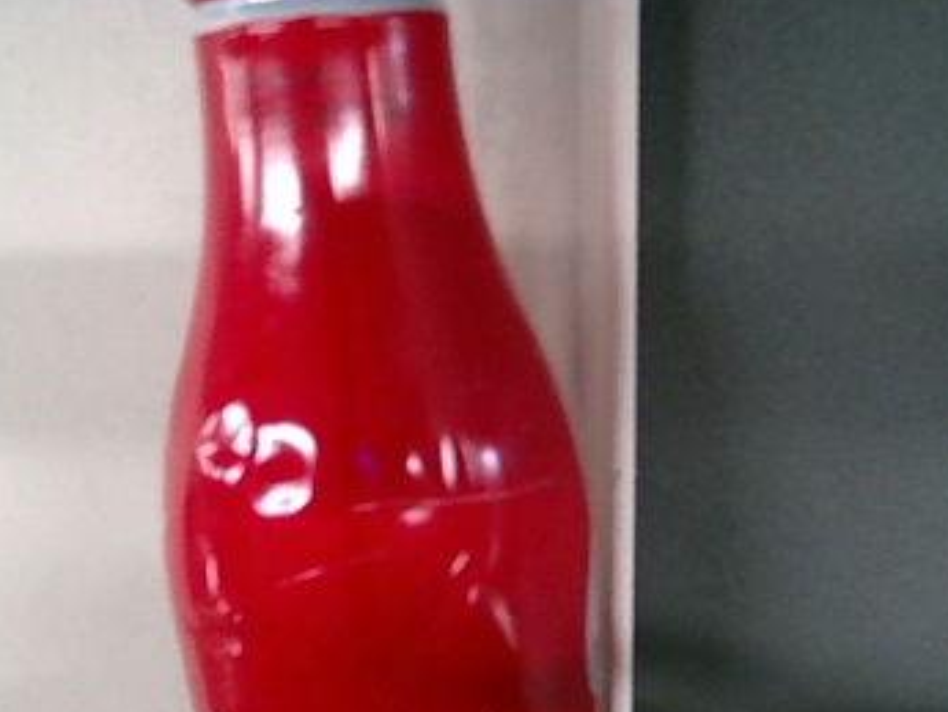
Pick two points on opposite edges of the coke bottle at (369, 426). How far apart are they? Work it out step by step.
Actual span ~ 4.5 cm
Edges: (173, 437), (565, 416)
Apparent span = sqrt((565 - 173)**2 + (437 - 416)**2) = 393 px
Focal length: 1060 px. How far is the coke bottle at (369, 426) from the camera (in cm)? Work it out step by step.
Depth = focal length * actual span / apparent span = 1060 * 4.5 / 393 = 12.1 cm
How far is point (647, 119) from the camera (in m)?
0.16
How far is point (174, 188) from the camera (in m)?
0.18
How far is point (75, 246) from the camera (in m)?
0.18
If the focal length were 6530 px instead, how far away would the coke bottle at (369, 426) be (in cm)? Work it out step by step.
Depth = focal length * actual span / apparent span = 6530 * 4.5 / 393 = 74.8 cm
